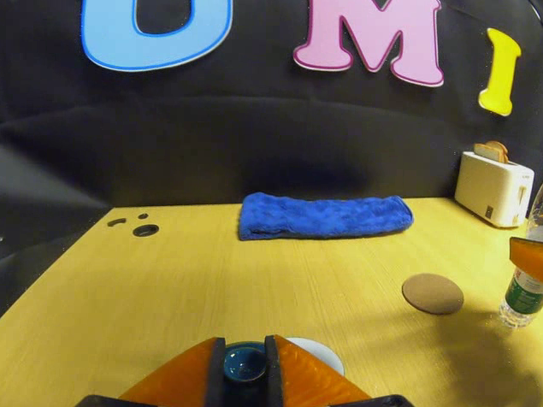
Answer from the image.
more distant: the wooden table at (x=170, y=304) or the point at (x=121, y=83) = the point at (x=121, y=83)
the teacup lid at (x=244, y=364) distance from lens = 11.3 cm
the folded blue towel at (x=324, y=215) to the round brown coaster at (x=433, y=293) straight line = 27.3 cm
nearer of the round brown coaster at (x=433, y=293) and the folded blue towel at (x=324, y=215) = the round brown coaster
